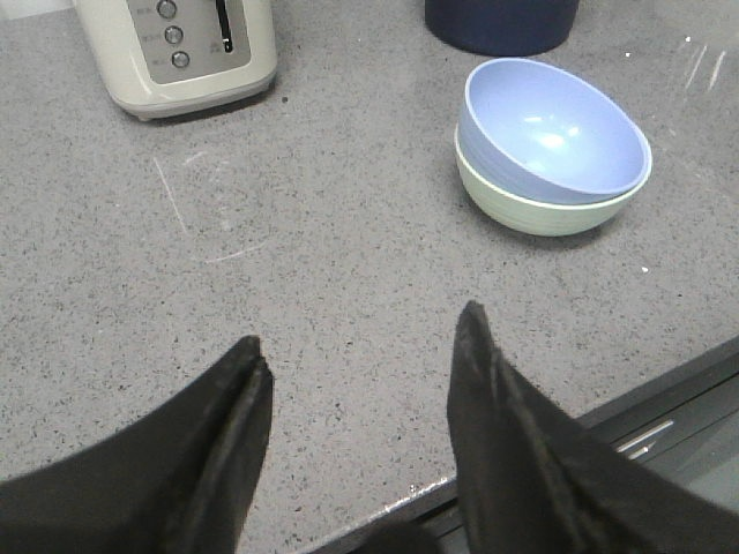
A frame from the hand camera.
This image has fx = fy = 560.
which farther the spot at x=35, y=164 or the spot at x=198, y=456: the spot at x=35, y=164
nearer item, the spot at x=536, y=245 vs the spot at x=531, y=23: the spot at x=536, y=245
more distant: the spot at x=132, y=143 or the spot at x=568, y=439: the spot at x=132, y=143
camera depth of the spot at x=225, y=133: 49.4 cm
